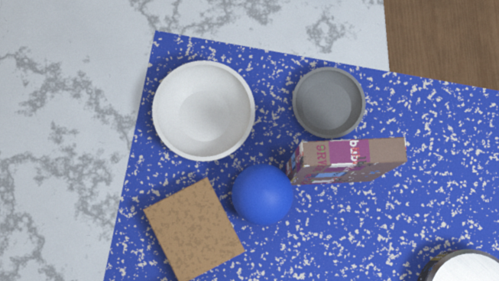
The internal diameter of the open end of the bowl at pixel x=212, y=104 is 0.089m.
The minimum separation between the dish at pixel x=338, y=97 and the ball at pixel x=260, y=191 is 0.050m.
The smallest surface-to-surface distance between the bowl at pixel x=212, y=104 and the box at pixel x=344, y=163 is 0.045m.
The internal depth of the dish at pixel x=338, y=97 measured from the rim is 0.012m.
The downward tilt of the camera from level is 78°.
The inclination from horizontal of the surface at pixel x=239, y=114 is 37°.
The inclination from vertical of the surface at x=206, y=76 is 48°.
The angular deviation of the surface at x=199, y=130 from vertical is 90°.
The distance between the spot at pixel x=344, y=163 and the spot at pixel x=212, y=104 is 0.176m.
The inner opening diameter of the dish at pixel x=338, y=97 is 0.065m.
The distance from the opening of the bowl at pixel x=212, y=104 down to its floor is 0.023m.
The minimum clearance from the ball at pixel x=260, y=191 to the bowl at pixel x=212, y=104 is 0.020m.
